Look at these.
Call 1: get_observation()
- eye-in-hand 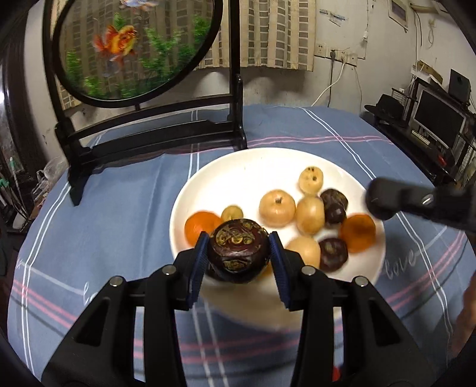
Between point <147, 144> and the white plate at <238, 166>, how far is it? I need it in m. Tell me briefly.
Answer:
Just about 0.177 m.
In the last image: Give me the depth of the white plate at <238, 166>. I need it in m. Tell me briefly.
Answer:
Roughly 0.274 m.
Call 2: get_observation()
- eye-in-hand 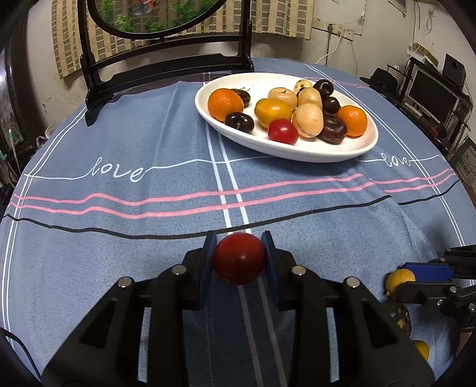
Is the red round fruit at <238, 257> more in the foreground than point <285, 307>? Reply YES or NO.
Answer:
NO
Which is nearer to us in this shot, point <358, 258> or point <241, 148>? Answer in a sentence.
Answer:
Point <358, 258> is closest.
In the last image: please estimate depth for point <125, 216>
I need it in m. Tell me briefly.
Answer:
About 0.131 m from the camera.
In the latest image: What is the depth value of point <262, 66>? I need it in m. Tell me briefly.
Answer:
About 0.400 m from the camera.
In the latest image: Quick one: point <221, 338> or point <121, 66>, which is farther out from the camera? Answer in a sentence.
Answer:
That's point <121, 66>.
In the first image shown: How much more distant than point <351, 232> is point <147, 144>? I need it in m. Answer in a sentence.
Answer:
The gap is 0.138 m.
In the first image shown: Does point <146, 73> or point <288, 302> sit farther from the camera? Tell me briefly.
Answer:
Point <146, 73>, by depth.
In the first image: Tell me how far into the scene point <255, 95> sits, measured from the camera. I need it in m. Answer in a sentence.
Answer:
I'd estimate 0.901 m.
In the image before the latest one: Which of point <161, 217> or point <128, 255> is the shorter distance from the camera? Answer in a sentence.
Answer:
Pretty sure it's point <128, 255>.
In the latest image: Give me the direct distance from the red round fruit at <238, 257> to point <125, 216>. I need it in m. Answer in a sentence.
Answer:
The distance is about 0.103 m.
